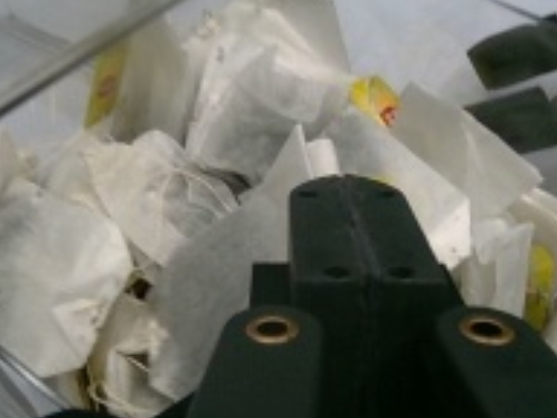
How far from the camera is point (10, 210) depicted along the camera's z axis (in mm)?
160

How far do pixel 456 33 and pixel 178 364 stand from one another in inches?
5.13

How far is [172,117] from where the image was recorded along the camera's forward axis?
17.6 centimetres

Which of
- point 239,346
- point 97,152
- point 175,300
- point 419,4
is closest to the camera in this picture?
point 239,346

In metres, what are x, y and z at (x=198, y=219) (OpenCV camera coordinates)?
(-0.020, 0.002, 0.157)

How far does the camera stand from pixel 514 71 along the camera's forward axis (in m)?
0.192

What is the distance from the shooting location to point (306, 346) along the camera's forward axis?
6.9cm

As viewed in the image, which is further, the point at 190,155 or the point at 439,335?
the point at 190,155

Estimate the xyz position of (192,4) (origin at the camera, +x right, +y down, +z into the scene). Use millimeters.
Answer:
(-21, -49, 151)

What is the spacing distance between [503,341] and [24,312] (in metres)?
0.109

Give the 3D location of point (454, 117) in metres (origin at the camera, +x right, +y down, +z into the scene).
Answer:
(0.041, -0.021, 0.146)

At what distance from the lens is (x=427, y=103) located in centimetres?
14.9

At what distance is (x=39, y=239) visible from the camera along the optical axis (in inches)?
5.95

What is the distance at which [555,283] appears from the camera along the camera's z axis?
15.8cm

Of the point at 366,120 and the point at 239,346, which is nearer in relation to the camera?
the point at 239,346

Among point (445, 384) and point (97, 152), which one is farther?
point (97, 152)

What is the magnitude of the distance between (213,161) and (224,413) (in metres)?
0.107

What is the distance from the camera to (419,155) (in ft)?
0.503

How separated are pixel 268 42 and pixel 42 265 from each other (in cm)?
8.5

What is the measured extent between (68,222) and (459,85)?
130mm

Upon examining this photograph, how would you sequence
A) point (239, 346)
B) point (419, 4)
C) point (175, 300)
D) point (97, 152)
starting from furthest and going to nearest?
point (419, 4) → point (97, 152) → point (175, 300) → point (239, 346)

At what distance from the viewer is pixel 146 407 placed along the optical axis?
12.8 centimetres
